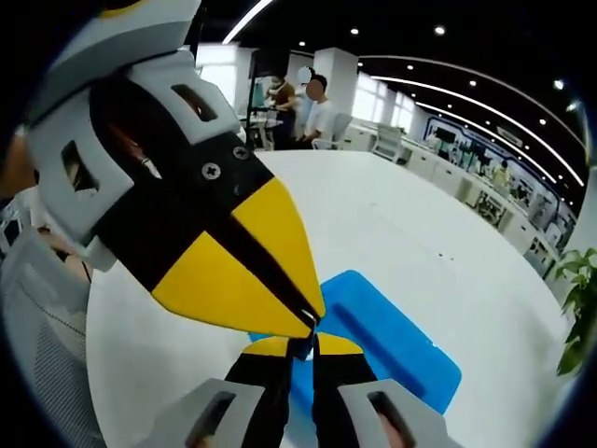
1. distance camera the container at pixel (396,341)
16.2 cm
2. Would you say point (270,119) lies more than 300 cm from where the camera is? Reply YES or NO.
NO
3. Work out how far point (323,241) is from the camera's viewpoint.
31.9 cm
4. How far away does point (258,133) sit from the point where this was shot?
198.0 cm
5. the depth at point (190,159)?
4.8 cm
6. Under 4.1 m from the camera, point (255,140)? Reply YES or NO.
YES
